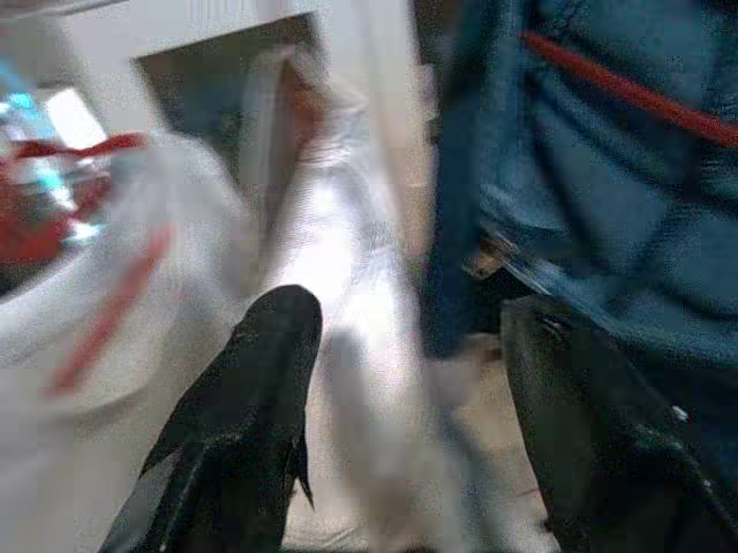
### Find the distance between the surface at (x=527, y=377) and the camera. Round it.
3in.

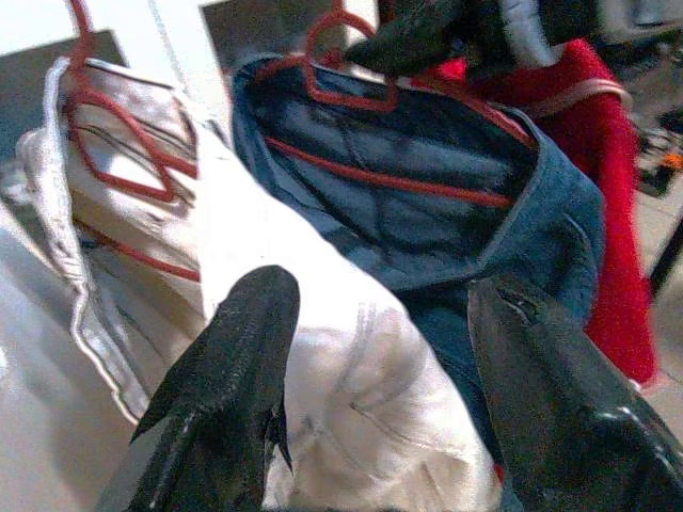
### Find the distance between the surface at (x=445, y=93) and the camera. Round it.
11in.

